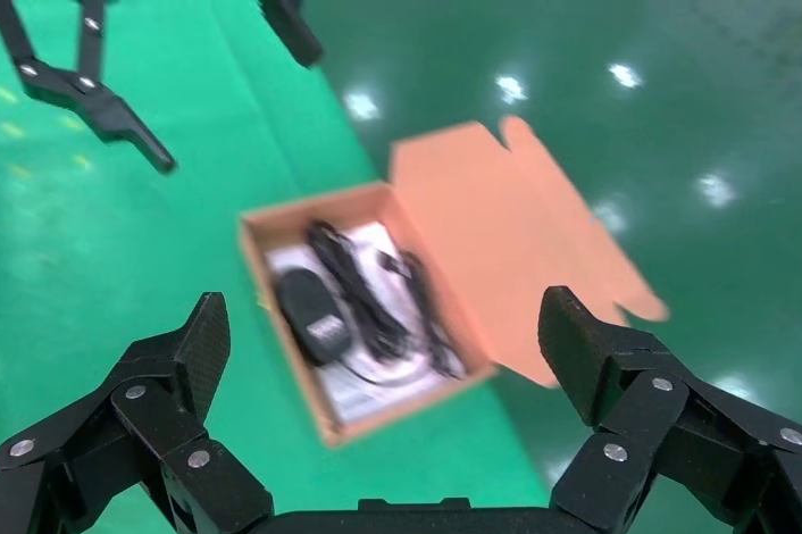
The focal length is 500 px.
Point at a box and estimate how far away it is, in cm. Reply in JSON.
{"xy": [481, 207], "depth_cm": 58.0}
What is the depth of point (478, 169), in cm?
60.9
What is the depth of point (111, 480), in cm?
9.7
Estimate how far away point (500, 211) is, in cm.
58.6
